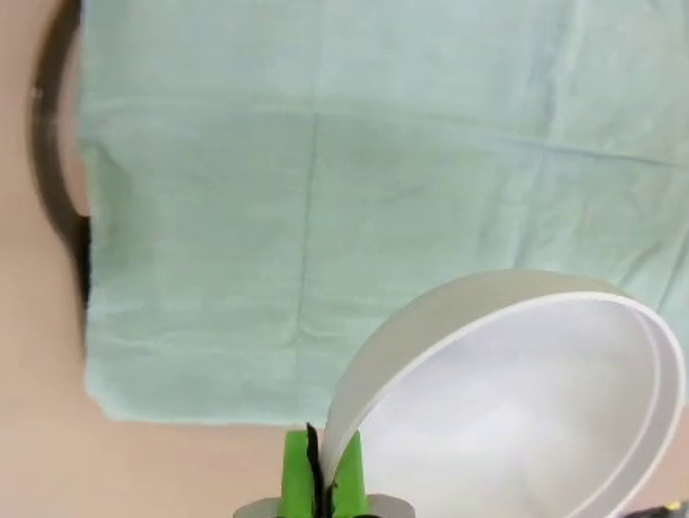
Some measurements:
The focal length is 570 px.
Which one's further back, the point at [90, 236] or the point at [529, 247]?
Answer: Probably the point at [529, 247].
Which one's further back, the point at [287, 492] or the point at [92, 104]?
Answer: Probably the point at [92, 104].
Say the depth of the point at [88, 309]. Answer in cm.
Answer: Depth: 24.4 centimeters.
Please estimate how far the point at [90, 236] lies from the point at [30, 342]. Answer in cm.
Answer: roughly 8.4 centimeters
